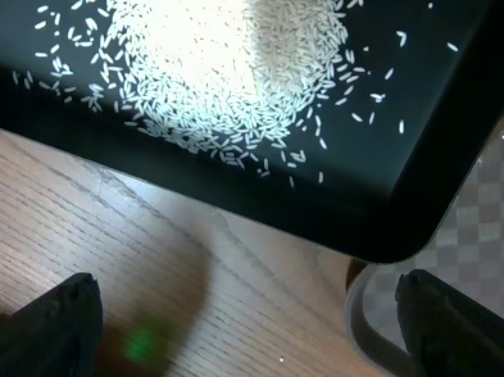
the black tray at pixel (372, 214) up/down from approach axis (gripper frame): down: 7 cm
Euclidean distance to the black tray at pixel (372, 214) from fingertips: 16 cm
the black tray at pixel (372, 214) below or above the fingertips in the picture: above
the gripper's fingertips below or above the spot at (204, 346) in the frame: above
